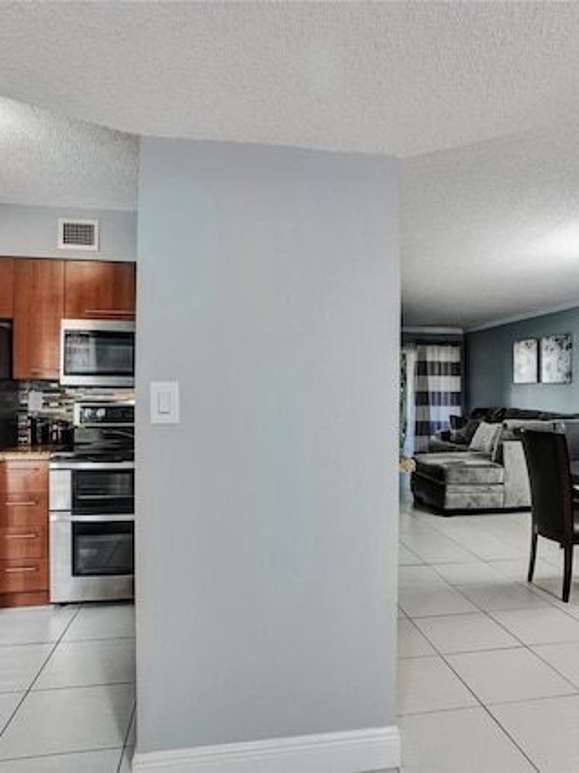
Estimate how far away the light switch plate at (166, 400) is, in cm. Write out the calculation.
Opposite edges: (165, 381), (165, 424)
Actual size ≈ 13.3 cm
Size in the image = 424 − 381 = 43 px
Focal length ≈ 600 px
Depth = focal length × actual size ÷ size in the image = 600 × 13.3 ÷ 43 = 185.6 cm
